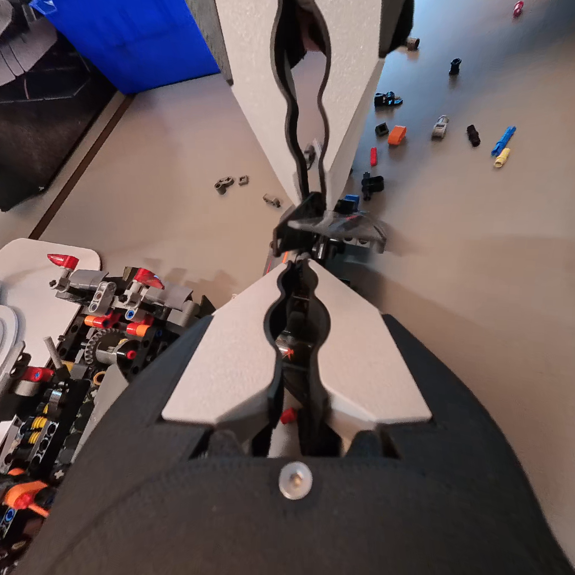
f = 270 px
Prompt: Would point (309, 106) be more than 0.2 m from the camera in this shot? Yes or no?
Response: Yes.

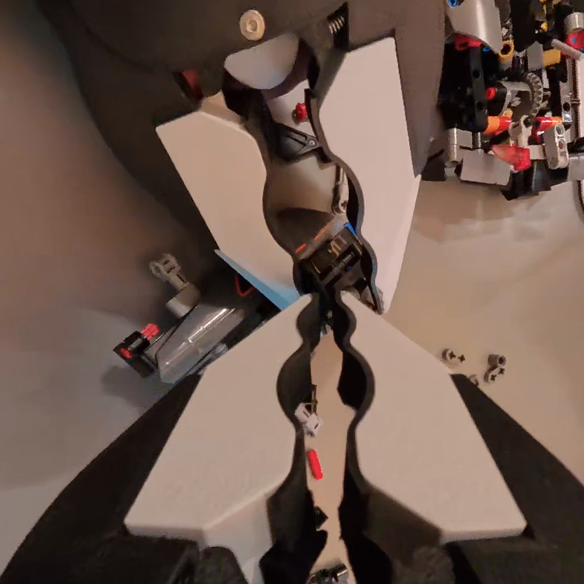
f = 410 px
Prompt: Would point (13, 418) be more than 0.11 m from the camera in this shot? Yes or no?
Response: Yes.

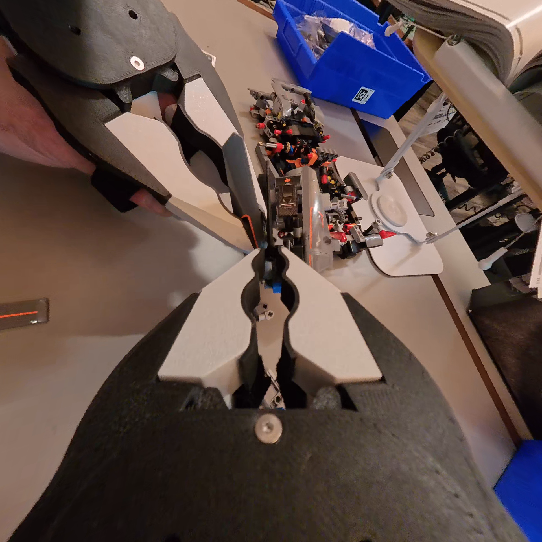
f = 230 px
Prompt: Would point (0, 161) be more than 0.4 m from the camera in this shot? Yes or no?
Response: No.

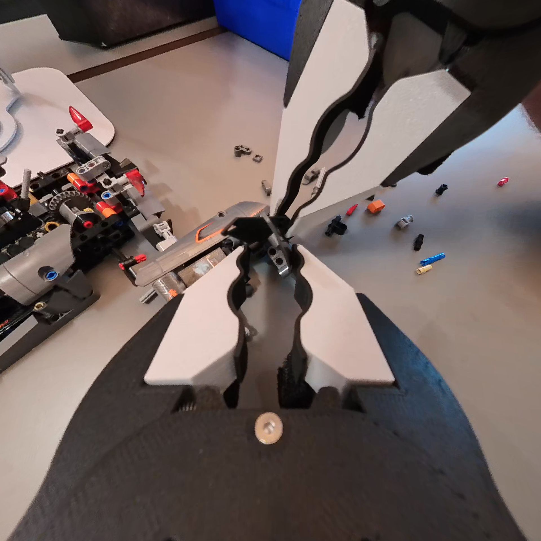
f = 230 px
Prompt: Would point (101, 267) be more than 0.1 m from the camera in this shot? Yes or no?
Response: Yes.

